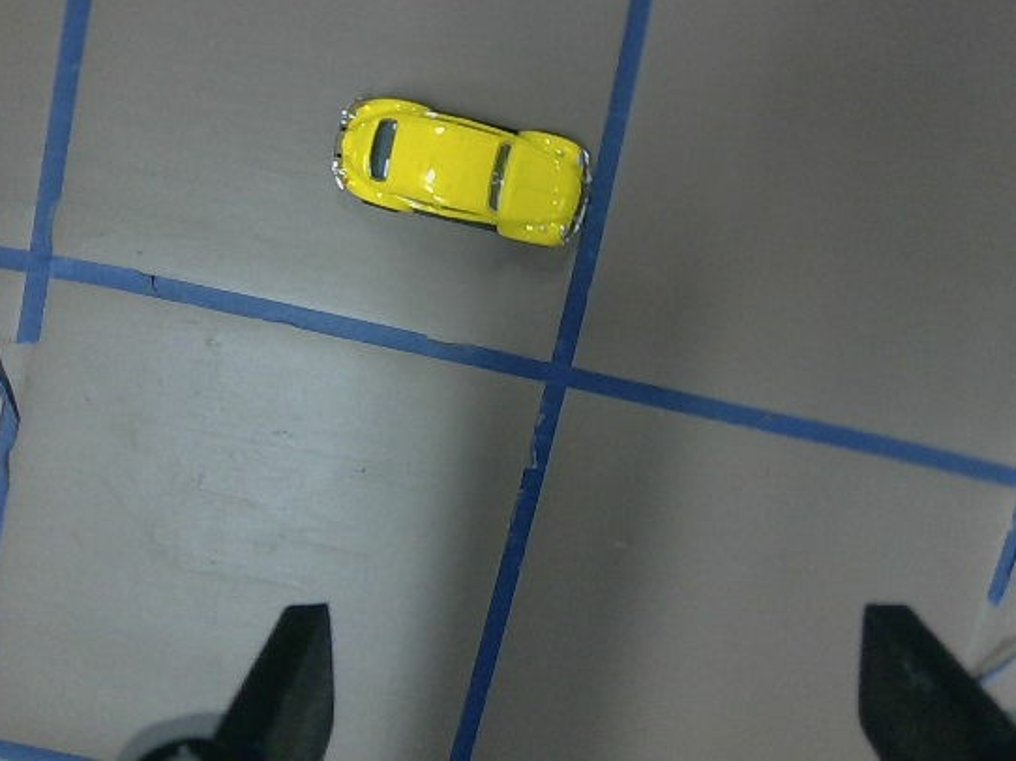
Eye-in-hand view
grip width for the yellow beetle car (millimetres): 43
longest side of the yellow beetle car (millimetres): 108
